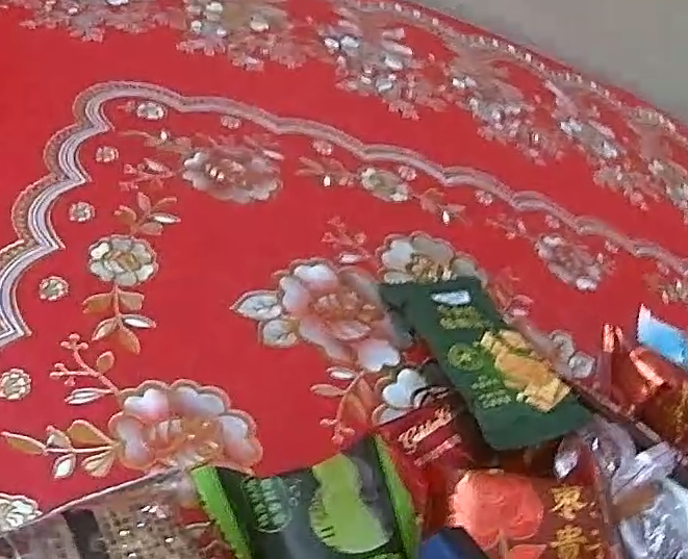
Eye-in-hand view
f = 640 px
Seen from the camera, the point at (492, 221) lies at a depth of 35.7 cm.
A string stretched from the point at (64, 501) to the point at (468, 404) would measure 14.3 cm.
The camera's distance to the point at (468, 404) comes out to 22.8 cm.
